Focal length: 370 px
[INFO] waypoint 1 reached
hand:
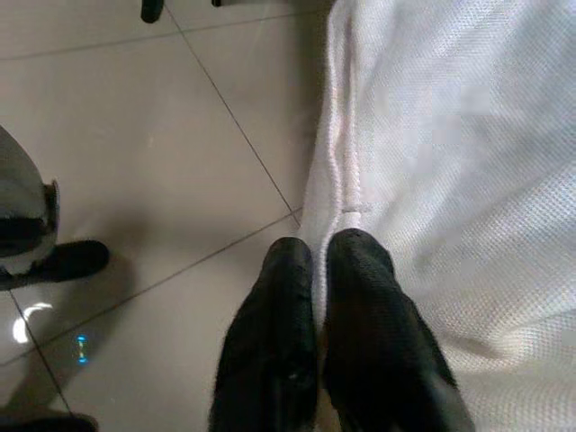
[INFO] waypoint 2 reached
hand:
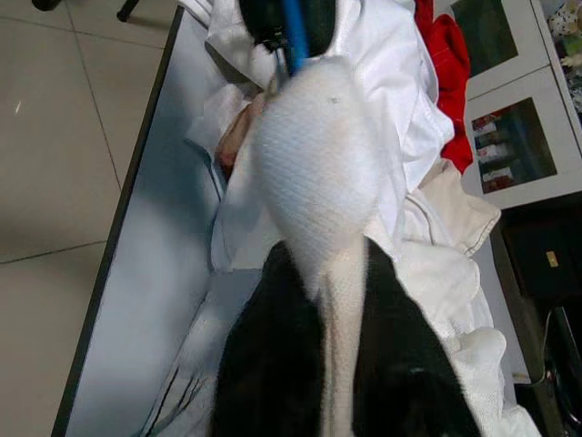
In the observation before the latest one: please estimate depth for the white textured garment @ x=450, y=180 I'd estimate 11.2cm.
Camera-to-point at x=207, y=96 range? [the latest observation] Maybe 29.0cm.
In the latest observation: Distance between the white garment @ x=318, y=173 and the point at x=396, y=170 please Close to 26.5cm.
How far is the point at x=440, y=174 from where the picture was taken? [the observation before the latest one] It's roughly 11.4cm from the lens.
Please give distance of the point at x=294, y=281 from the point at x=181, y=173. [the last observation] Estimated: 21.0cm.
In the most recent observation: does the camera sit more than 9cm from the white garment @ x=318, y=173 No
